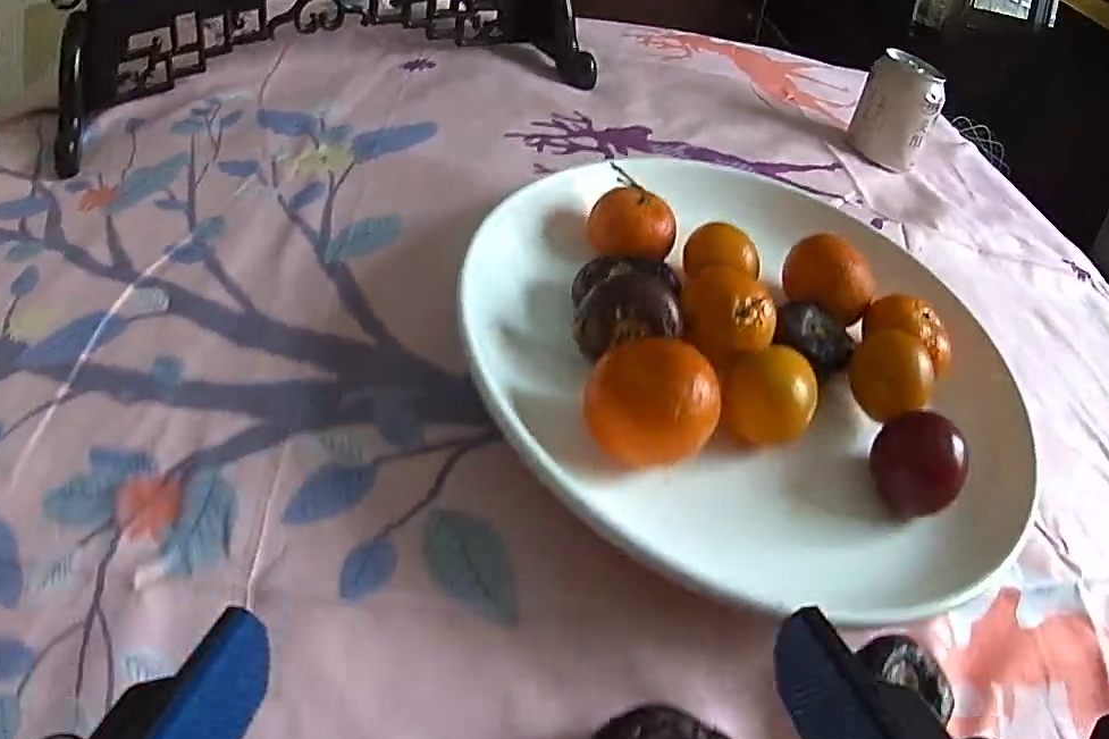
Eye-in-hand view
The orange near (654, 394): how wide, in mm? 45 millimetres.
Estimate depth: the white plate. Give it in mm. 230 millimetres.
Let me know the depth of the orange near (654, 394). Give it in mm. 215 millimetres.
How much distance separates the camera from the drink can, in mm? 423 millimetres.
